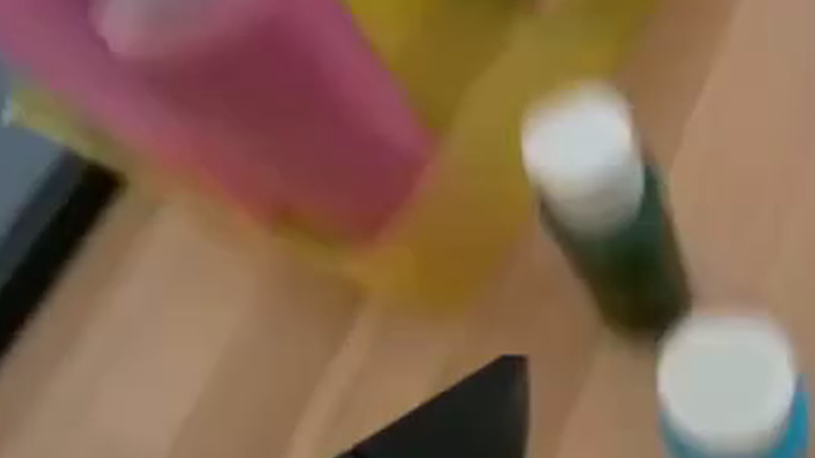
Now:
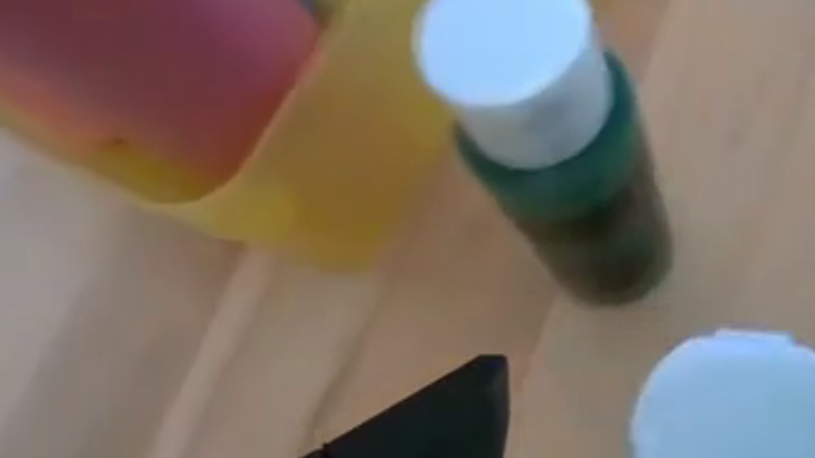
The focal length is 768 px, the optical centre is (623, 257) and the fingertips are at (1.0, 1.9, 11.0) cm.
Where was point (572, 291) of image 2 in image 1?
[614, 327]
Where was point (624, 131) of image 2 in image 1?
[656, 209]
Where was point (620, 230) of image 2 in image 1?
[652, 282]
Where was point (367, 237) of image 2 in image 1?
[461, 289]
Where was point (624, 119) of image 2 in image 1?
[656, 201]
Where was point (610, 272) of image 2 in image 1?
[642, 313]
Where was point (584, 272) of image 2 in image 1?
[624, 313]
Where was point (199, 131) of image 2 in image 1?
[353, 210]
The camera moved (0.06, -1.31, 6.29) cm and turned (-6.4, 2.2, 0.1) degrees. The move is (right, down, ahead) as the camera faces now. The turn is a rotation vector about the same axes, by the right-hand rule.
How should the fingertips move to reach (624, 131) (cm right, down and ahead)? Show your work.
Match in image 1: (656, 209)
Lens distortion: small
Corrected for the turn = (656, 209) rotated by (6.4, -2.2, -0.1) degrees = (627, 122)
Parallax in y = 122 - 131 = -9 px, too small to triangulate
Depth ~ 13.5 cm
Right of the camera = (x - centre x) * depth / focal length = (624 - 623) * 13.5 / 768 = 0.0 cm
Down from the camera = (y - centre y) * depth / focal length = (131 - 257) * 13.5 / 768 = -2.2 cm
Offset = (right, down, depth) - fingertips = (0.0, -2.2, 13.5) - (1.0, 1.9, 11.0) = (-1.0, -4.1, 2.5) cm
Between the fingers? no
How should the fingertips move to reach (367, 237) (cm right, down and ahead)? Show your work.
Match in image 1: (461, 289)
Lens distortion: small
Corrected for the turn = (461, 289) rotated by (6.4, -2.2, -0.1) degrees = (430, 203)
Parallax in x = 430 - 367 = 63 px
Pixels from centre = 430 - 623 = -193 px
Depth = (focal length * move right - pixels from centre * move ahead) / parallax = (768 * 0.06 - (-193) * 6.29) / 63 = (46.08 - (-1213.97)) / 63 = 1260.05 / 63 = 20.0 cm
Right of the camera = (x - centre x) * depth / focal length = (367 - 623) * 20.0 / 768 = -6.7 cm
Down from the camera = (y - centre y) * depth / focal length = (237 - 257) * 20.0 / 768 = -0.5 cm
Offset = (right, down, depth) - fingertips = (-6.7, -0.5, 20.0) - (1.0, 1.9, 11.0) = (-7.7, -2.4, 9.0) cm
Between the fingers? no
